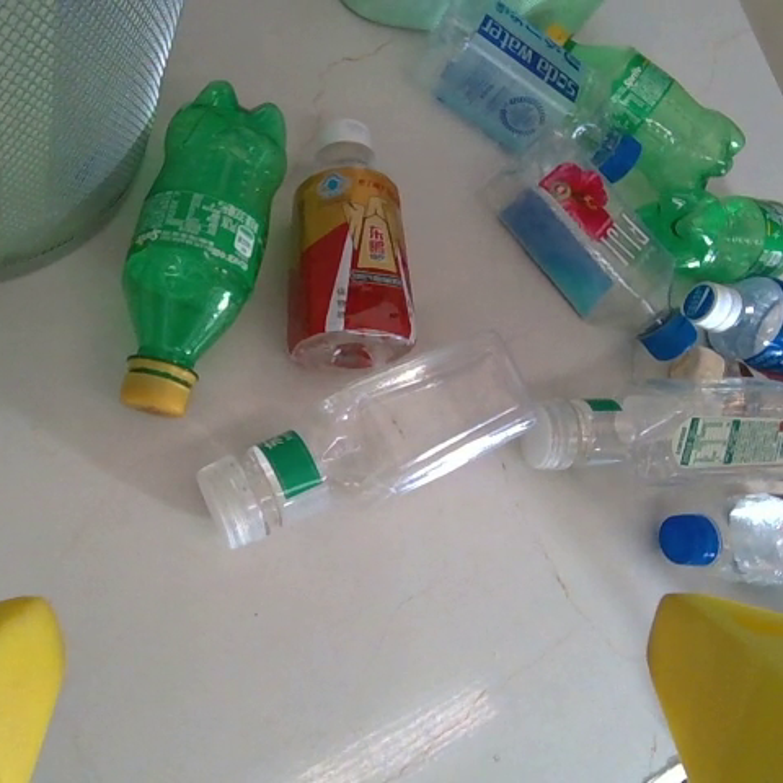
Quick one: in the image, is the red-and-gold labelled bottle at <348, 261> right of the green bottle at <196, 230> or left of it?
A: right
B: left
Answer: A: right
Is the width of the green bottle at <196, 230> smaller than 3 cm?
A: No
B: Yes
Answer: A: No
